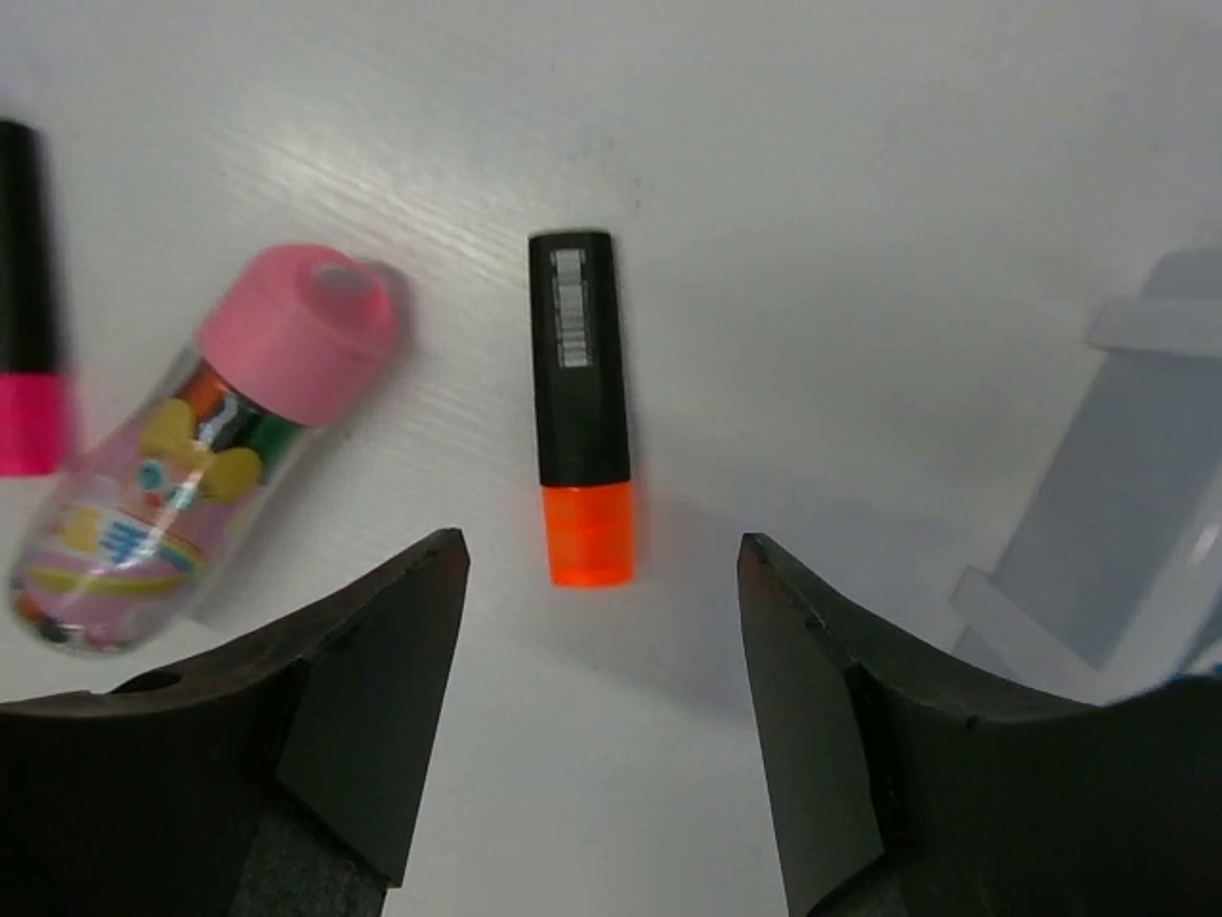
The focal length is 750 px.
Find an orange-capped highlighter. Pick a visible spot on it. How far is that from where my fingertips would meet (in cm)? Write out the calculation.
Where the fingertips would meet: at (598, 549), depth ≈ 14.9 cm
Orange-capped highlighter: at (583, 428), depth ≈ 21.9 cm
Forward = object depth − fingertip depth = 21.9 − 14.9 = 7.0 cm
Right of the fingertips ≈ -0.7 cm
Down from the fingertips ≈ -2.6 cm
Straight-line distance = √(forward² + right² + down²) = √(7.0² + (-0.7)² + (-2.6)²) = 7.5 cm
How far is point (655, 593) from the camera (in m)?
0.24
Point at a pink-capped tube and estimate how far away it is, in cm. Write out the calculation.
Position in the image: (210, 449)
Edge pixels: (49, 643), (354, 261)
Apparent size = √((354 − 49)² + (643 − 261)²) = 489 px
Real size ≈ 13.4 cm
Depth = focal length × real size ÷ apparent size = 750 × 13.4 ÷ 489 = 20.6 cm
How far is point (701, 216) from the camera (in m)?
0.22
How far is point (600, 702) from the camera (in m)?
0.25
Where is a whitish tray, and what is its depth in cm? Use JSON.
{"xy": [1146, 478], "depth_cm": 18.1}
